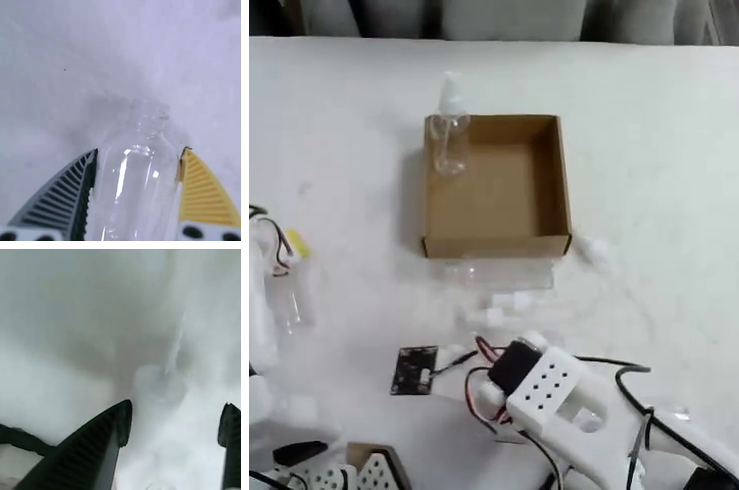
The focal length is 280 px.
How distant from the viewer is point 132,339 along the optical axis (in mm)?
127

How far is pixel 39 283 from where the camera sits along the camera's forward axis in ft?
0.404

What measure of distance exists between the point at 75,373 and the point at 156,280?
5.8 centimetres

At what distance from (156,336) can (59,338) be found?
4.4 cm

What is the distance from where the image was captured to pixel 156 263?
0.112 meters

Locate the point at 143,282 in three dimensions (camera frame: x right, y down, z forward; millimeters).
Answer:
(9, -35, 116)

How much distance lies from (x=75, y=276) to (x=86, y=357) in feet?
0.117

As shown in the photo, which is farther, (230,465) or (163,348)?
(163,348)

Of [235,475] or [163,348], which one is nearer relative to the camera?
[235,475]

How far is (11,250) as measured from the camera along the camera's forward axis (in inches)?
4.70

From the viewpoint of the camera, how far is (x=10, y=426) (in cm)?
15.9

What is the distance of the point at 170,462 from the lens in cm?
15.6

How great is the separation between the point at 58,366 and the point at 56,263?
0.046 m

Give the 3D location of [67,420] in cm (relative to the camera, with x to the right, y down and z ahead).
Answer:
(-2.8, 2.7, 15.3)

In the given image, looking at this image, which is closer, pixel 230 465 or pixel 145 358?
pixel 230 465

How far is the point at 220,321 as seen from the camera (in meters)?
0.118

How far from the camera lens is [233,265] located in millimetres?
107

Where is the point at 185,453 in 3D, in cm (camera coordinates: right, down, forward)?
(3.6, 4.6, 15.2)

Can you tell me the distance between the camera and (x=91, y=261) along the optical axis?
116 mm

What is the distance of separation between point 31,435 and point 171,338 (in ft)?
0.299

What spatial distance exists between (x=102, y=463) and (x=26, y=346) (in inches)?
2.75
